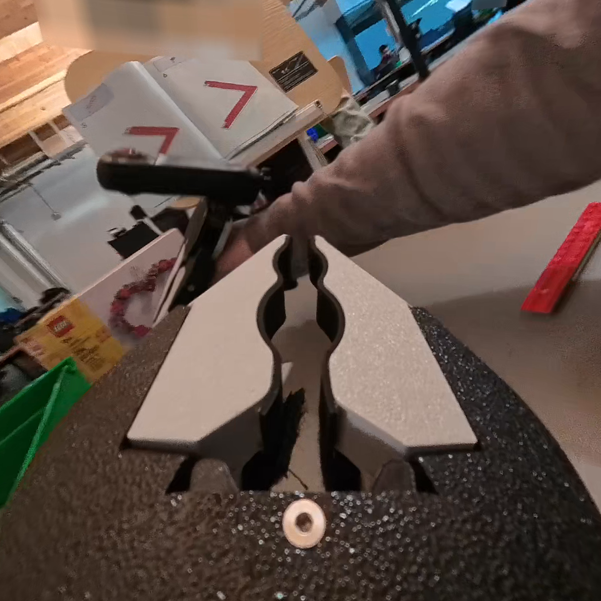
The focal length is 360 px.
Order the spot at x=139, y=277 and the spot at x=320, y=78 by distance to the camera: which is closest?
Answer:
spot at x=139, y=277
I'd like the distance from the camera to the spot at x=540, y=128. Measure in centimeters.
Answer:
16.5
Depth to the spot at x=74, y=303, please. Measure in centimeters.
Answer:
41.9
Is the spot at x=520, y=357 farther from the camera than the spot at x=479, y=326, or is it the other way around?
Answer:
spot at x=479, y=326
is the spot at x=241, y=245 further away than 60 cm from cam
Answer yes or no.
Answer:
No.
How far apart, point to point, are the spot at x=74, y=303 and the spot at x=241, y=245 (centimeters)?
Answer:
25.6
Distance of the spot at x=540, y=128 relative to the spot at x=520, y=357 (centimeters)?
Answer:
11.7
